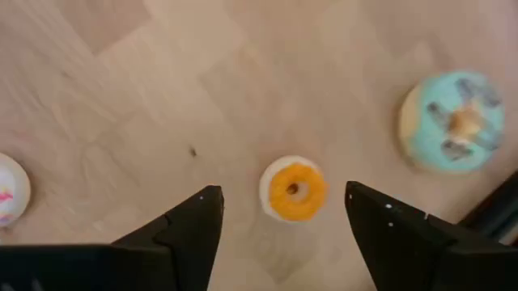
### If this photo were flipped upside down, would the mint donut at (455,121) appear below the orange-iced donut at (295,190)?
yes

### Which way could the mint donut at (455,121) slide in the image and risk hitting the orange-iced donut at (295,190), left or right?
left

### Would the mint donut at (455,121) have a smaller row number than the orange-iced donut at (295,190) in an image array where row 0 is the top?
yes

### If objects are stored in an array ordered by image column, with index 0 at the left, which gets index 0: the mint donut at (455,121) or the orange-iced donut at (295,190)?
the orange-iced donut

